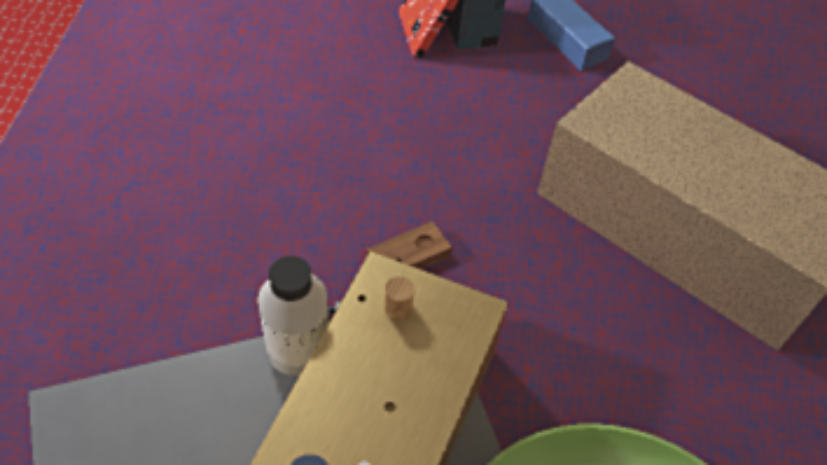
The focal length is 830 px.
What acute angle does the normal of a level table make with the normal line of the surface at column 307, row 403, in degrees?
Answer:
0 degrees
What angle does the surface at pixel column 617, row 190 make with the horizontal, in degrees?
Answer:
90 degrees
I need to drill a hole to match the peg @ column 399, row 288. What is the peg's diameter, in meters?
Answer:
0.02 meters
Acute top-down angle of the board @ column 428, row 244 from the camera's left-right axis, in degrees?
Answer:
30 degrees
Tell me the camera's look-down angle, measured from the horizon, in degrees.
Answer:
52 degrees
